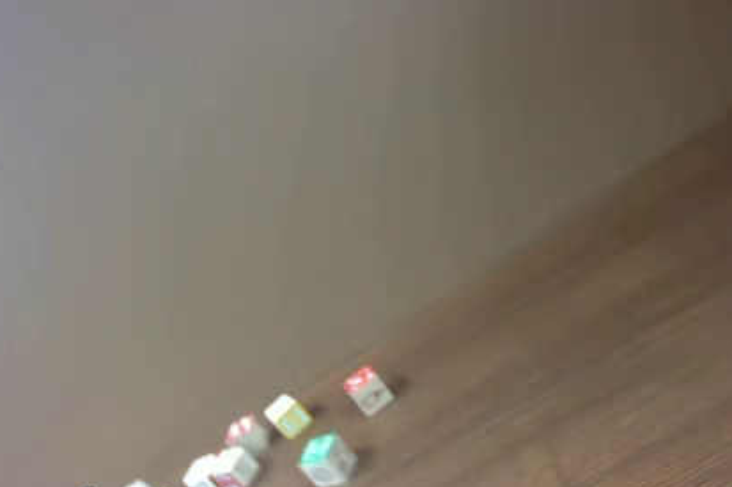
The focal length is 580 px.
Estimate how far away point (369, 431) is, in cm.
49.6
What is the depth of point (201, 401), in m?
0.65
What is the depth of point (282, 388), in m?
0.65
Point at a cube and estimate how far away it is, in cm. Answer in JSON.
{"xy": [328, 459], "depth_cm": 45.0}
